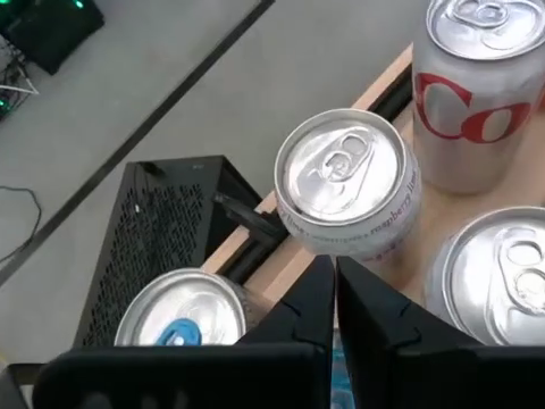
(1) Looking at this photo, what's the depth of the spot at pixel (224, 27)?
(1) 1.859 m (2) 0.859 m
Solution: 1
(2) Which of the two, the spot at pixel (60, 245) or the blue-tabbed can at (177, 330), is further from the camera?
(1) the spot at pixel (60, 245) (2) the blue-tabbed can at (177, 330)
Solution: 1
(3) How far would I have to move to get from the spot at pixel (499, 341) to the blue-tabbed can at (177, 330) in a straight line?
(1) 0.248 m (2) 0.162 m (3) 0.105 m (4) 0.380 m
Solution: 3
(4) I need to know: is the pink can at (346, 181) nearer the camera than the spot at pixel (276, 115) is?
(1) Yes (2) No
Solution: 1
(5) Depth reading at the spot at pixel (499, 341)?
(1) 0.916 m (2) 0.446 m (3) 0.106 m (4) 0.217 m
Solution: 3
